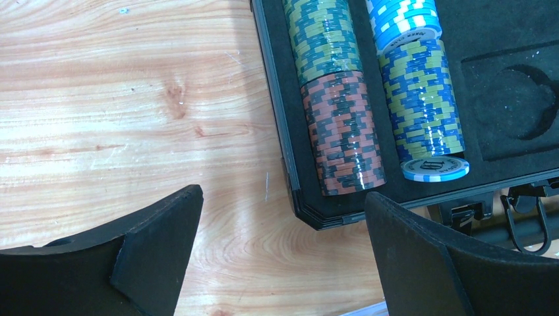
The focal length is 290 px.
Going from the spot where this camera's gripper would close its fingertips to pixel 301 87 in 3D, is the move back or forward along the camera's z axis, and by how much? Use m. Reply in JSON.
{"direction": "forward", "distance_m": 0.021}

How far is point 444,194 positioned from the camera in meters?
0.173

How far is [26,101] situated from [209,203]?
0.157m

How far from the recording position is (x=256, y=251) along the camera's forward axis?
21.6cm

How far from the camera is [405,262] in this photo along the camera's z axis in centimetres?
9.9

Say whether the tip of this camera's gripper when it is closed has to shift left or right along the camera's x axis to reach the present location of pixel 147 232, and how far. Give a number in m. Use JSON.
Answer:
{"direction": "left", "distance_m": 0.044}

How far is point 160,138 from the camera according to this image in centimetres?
21.6

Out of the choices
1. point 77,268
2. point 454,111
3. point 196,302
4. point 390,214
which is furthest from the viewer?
point 196,302

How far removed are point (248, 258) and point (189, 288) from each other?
0.162 ft

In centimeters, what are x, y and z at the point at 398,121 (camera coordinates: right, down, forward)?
(6.8, -2.4, 17.0)

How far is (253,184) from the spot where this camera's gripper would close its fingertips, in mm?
73

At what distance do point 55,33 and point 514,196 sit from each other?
36.2 cm

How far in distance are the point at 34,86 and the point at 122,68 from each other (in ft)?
0.217

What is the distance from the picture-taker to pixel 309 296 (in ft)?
0.712

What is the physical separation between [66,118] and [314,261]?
0.217 meters

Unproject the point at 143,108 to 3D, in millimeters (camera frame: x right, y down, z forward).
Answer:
(-108, -40, 216)

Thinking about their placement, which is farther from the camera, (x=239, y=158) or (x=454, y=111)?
(x=239, y=158)

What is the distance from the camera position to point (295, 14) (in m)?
0.165

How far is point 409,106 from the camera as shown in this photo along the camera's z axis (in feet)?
0.538

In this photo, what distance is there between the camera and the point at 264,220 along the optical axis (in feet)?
0.715

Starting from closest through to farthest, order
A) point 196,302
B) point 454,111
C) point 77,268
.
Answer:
point 77,268 < point 454,111 < point 196,302

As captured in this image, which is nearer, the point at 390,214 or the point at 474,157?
the point at 390,214

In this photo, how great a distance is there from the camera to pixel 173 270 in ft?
0.373

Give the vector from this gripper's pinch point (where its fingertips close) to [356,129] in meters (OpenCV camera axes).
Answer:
(0.040, -0.036, 0.008)

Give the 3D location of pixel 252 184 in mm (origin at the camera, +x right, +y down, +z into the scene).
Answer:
(-24, 18, 219)

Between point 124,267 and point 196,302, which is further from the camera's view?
point 196,302

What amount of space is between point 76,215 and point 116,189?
0.115 feet
